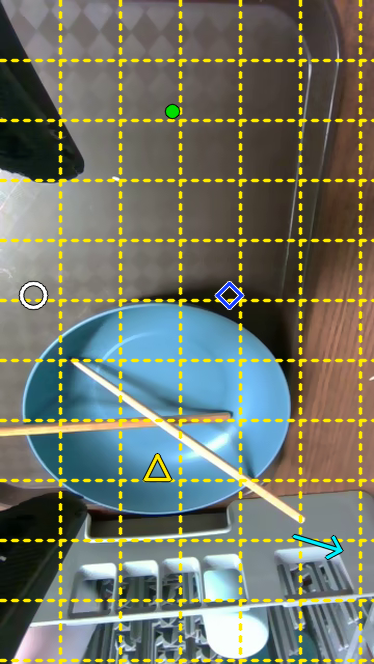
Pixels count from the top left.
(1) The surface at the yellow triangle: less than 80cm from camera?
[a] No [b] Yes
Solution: [b] Yes
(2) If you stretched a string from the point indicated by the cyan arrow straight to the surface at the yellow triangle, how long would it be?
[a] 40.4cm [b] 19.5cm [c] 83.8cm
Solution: [b] 19.5cm
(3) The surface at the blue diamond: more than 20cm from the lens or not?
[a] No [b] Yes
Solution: [b] Yes
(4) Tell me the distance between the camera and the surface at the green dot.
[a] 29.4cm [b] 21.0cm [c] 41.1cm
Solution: [b] 21.0cm
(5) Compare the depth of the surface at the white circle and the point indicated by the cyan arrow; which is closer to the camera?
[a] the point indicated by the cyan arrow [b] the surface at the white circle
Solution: [b] the surface at the white circle
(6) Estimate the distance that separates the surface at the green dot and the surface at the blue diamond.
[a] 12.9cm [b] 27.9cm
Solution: [a] 12.9cm
